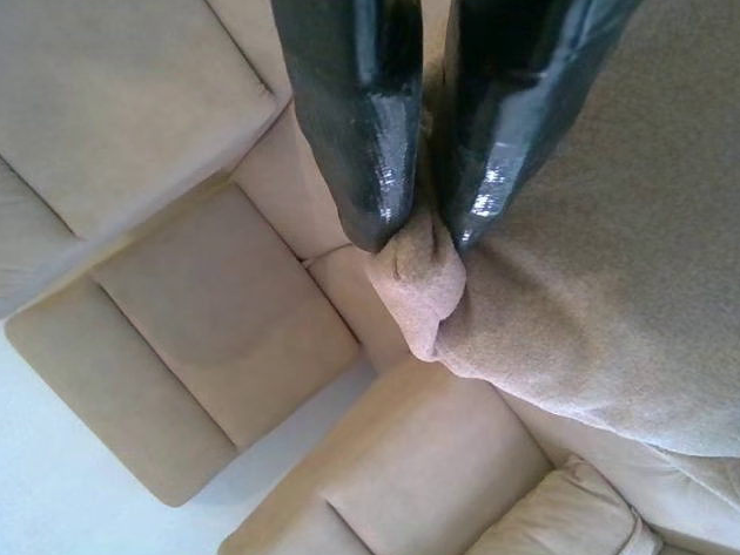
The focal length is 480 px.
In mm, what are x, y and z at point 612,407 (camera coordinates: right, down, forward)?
(58, 31, 113)

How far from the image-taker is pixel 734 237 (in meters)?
0.098

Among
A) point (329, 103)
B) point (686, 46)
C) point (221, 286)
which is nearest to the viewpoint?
point (329, 103)

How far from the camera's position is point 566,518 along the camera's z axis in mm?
955

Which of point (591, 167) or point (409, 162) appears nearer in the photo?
point (409, 162)

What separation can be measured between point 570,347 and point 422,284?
0.162 feet

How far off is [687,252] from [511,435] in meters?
1.019

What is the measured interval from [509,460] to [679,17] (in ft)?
3.442

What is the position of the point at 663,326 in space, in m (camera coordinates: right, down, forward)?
(0.064, 0.011, 0.104)

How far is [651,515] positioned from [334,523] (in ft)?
1.964

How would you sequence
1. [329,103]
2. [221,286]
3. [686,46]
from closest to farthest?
[329,103]
[686,46]
[221,286]

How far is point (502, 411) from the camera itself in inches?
40.05

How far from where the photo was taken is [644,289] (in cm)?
10.2

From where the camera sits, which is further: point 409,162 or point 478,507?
point 478,507

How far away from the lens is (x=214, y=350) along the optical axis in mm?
879

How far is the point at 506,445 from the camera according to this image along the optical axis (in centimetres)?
101.5

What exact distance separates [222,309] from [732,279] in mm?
895

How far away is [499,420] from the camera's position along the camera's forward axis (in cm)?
101.9

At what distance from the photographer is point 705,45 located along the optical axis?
0.092 m

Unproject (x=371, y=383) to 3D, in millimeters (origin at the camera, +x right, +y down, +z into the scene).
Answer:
(4, 232, 1050)

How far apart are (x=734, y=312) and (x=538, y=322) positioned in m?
0.040

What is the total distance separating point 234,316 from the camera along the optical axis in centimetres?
92.3

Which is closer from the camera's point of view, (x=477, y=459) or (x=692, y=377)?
(x=692, y=377)
